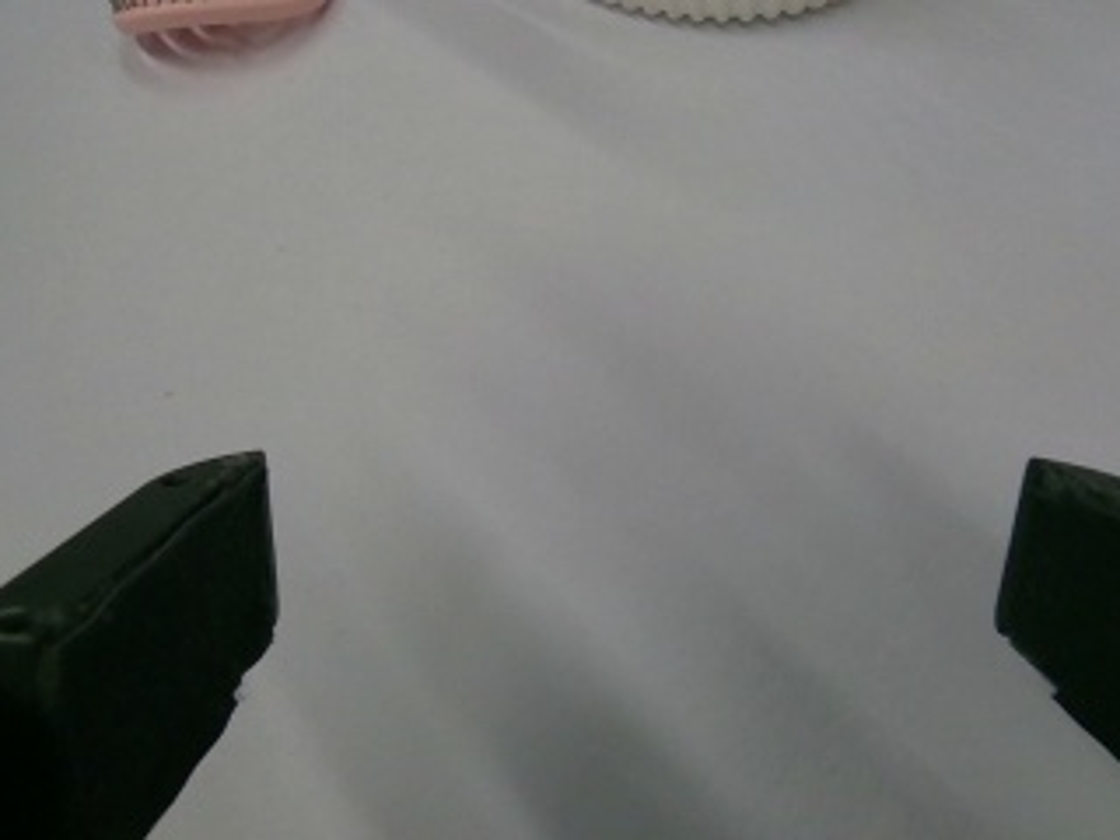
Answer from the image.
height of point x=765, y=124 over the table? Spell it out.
Zero inches.
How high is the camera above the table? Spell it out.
Five inches.
